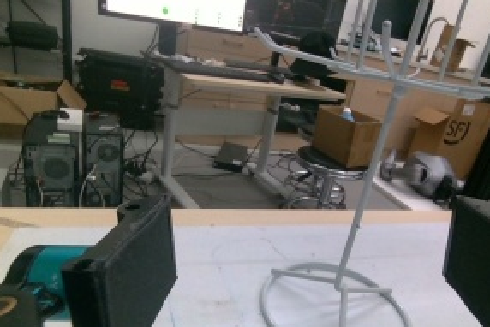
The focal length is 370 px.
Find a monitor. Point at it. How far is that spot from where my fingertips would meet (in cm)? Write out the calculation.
Where the fingertips would meet: at (306, 223), depth ≈ 11.4 cm
Monitor: at (209, 11), depth ≈ 160.9 cm
Ahead = object depth - fingertip depth = 160.9 - 11.4 = 149.5 cm
Right of the fingertips ≈ -29.0 cm
Down from the fingertips ≈ -82.4 cm
Straight-line distance = √(ahead² + right² + down²) = √(149.5² + (-29.0)² + (-82.4)²) = 173.2 cm
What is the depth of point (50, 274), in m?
0.072
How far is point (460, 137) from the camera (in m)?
3.028
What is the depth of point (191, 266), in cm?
35.9
